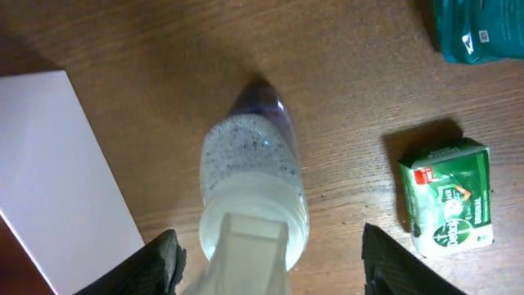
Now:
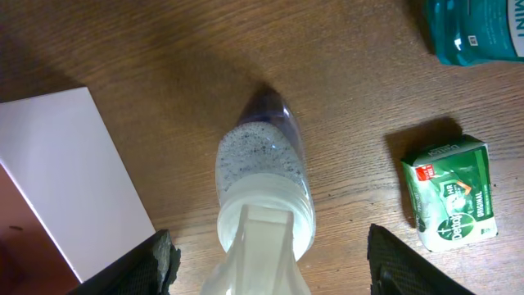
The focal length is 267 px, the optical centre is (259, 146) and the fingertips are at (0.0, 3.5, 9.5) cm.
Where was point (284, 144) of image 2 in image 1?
[278, 140]
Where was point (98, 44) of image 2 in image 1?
[78, 24]
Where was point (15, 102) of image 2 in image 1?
out of view
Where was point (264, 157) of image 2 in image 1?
[254, 154]
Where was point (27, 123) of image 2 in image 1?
out of view
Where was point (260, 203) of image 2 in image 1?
[247, 207]
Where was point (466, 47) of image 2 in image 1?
[475, 43]
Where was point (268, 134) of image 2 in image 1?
[261, 129]
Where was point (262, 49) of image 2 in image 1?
[257, 38]
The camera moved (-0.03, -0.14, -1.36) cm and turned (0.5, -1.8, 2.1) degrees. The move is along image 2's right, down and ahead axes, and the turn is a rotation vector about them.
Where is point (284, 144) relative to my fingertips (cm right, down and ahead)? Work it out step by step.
In image 1: (278, 140)
Lens distortion: small
Corrected for the turn = (278, 140) rotated by (-0.5, 1.8, -2.1) degrees = (286, 141)
Disparity in y = 141 - 144 = -3 px, too small to triangulate
Depth by eye ~ 12.7 cm
Right of the camera = (x - centre x) * depth / focal length = (284 - 259) * 12.7 / 267 = 1.2 cm
Down from the camera = (y - centre y) * depth / focal length = (144 - 146) * 12.7 / 267 = -0.1 cm
Offset = (right, down, depth) - fingertips = (1.2, -0.1, 12.7) - (0.0, 3.5, 9.5) = (1.2, -3.6, 3.2) cm
Between the fingers? no
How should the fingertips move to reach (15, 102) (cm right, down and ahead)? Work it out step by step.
In image 1: out of view, so can't triangulate
Depth by eye ~ 16.6 cm
Right of the camera ~ -15.4 cm
Down from the camera ~ -2.8 cm
Offset = (right, down, depth) - fingertips = (-15.4, -2.8, 16.6) - (0.0, 3.5, 9.5) = (-15.4, -6.3, 7.1) cm
Between the fingers? no
